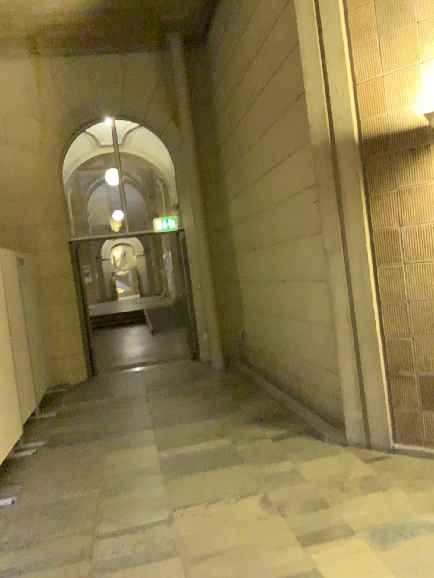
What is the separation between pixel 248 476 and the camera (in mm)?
3316

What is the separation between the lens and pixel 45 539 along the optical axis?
2.78 metres

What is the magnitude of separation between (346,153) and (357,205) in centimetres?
37

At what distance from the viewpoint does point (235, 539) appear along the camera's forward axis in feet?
8.41

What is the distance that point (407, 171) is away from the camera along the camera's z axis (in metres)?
3.16

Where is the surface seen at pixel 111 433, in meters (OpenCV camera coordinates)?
(-1.00, 1.43, 4.58)

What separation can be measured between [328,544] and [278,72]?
3.94 metres

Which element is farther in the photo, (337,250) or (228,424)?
(228,424)

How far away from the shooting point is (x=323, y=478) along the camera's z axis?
3146 mm

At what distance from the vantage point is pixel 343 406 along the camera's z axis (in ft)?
11.9

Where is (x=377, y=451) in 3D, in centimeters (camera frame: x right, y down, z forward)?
(116, 121, 345)

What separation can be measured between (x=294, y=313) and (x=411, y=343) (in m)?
1.75

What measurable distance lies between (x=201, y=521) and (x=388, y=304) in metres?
1.87

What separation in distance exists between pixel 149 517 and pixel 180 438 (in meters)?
1.36

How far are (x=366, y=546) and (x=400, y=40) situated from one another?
9.81ft

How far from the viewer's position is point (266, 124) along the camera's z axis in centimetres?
497

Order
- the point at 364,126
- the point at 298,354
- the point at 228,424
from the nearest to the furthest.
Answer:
the point at 364,126 < the point at 228,424 < the point at 298,354

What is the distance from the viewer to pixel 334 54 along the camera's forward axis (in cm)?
336

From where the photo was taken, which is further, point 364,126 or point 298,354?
point 298,354

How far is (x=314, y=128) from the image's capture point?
3.51 metres

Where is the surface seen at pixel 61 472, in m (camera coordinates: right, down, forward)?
(-1.22, 1.49, 3.79)

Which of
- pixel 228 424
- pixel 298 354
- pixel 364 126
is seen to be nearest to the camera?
pixel 364 126
